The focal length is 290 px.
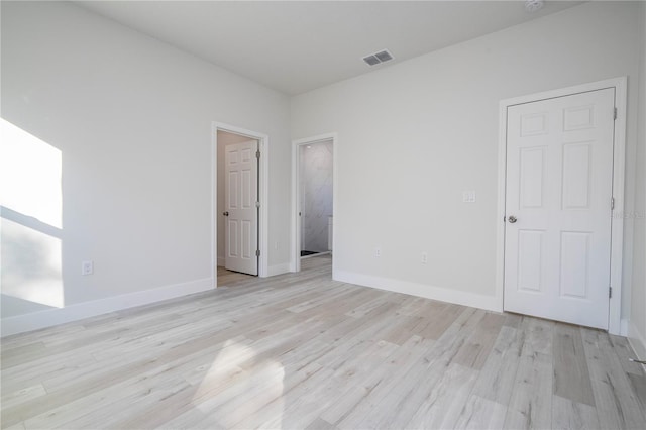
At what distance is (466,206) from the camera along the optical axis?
10.4 ft

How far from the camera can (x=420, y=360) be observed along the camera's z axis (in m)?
1.98

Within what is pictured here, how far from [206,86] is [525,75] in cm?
353

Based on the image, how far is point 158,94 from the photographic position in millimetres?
3193

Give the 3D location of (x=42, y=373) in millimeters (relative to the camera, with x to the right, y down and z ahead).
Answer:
(-1750, 993, 1804)

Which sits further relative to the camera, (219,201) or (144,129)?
(219,201)

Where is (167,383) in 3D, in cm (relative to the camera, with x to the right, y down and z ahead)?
(-92, 99, 171)

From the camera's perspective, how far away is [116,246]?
2.90 metres

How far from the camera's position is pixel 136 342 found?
2.22 metres

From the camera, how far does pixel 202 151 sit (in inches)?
142

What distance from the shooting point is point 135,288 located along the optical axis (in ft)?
9.96

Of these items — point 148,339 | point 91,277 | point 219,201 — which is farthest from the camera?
point 219,201

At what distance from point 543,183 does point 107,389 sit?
3.72 metres

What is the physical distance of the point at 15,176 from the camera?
2.33 meters

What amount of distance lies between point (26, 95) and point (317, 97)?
324 cm

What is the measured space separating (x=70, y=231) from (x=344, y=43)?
3298 millimetres

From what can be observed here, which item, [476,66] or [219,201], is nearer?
[476,66]

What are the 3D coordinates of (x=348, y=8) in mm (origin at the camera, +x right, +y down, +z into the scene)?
(234, -1877, 2625)

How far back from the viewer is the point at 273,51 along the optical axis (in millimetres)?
3385

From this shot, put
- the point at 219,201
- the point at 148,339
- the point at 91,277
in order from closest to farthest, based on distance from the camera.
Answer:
the point at 148,339
the point at 91,277
the point at 219,201

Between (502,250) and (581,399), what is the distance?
1.56m

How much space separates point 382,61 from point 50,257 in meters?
3.98

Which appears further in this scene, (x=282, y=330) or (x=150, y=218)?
(x=150, y=218)
